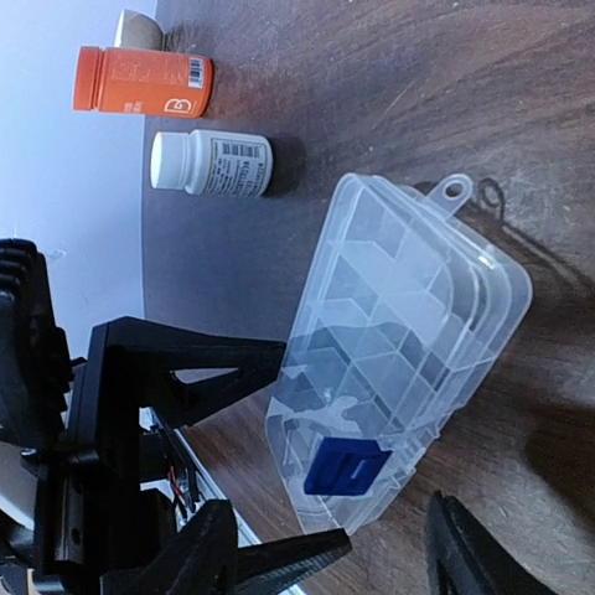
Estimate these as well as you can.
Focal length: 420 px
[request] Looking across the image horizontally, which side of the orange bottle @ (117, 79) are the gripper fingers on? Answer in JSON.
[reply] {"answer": "right"}
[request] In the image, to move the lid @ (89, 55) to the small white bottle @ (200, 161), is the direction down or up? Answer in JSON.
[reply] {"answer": "down"}
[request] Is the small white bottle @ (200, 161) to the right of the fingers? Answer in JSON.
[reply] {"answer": false}
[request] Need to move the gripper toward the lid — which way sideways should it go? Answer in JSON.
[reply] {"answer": "left"}
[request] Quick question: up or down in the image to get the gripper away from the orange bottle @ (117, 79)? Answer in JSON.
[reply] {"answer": "down"}
